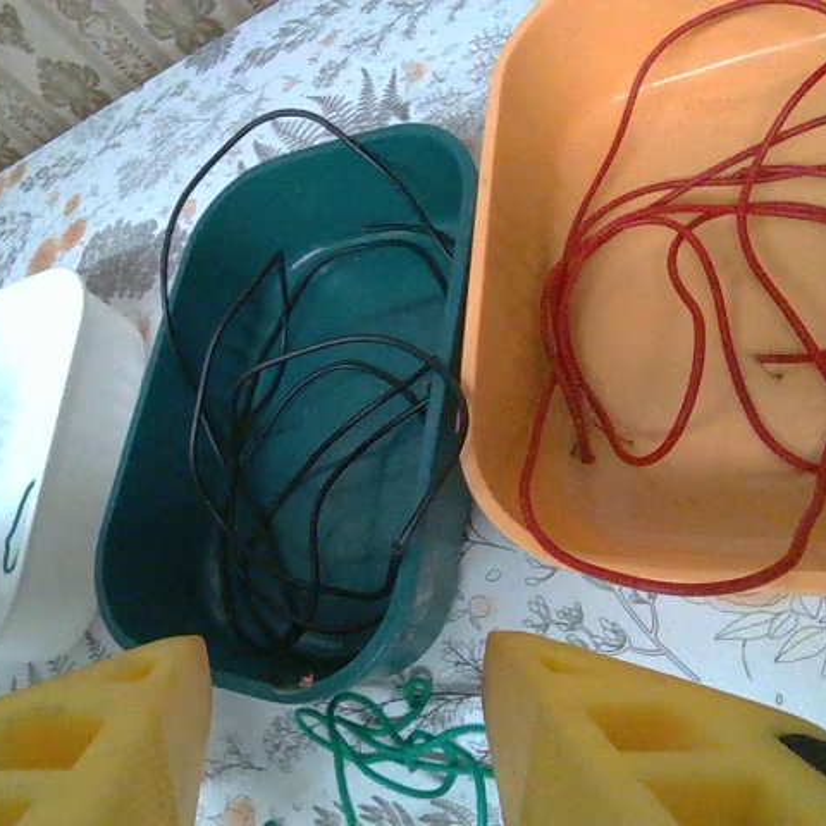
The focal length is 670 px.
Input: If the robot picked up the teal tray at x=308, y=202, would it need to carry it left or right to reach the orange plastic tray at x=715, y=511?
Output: right
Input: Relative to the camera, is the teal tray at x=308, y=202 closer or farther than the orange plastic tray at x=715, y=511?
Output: farther
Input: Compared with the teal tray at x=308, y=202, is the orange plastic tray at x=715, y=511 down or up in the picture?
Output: down
